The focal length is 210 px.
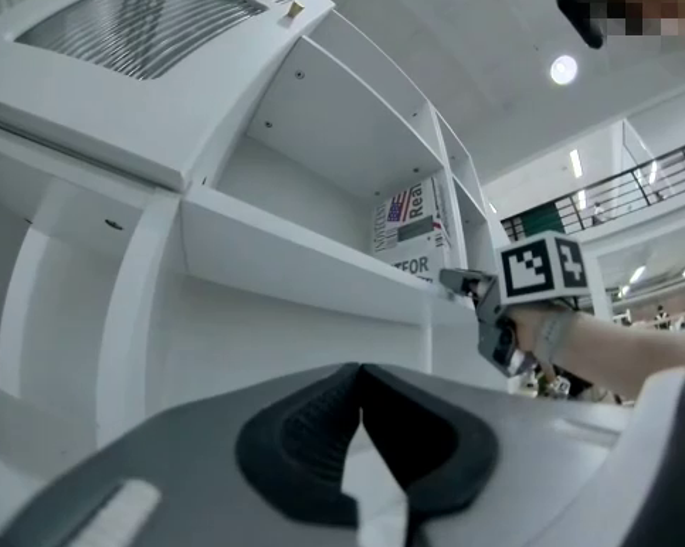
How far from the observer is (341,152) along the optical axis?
0.422 metres

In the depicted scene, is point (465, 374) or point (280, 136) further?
point (465, 374)

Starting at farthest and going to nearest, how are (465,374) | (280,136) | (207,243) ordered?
1. (465,374)
2. (280,136)
3. (207,243)

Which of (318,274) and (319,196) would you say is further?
(319,196)

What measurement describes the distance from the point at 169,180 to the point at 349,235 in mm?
433

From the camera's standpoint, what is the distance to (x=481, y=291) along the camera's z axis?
0.786ft

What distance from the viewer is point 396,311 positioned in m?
0.410

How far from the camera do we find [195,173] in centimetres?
12.0

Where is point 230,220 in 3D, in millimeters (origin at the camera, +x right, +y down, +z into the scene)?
(-77, -36, 136)

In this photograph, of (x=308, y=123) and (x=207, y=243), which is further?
(x=308, y=123)

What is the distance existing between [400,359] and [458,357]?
0.192 meters

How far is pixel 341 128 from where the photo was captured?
0.365 metres

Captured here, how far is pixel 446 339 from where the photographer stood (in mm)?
621

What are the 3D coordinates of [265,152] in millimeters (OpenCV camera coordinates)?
(-168, -260, 410)

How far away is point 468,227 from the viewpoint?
0.629 meters

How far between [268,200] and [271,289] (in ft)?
0.621

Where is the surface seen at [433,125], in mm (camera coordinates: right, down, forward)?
(245, -403, 476)

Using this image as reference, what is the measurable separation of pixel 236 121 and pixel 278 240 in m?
0.148

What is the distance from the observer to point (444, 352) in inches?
24.20

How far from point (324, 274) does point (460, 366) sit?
1.900 ft

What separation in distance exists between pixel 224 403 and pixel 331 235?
43.7 centimetres

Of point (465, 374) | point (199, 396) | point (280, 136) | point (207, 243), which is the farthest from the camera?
point (465, 374)

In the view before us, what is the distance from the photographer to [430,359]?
0.642 metres
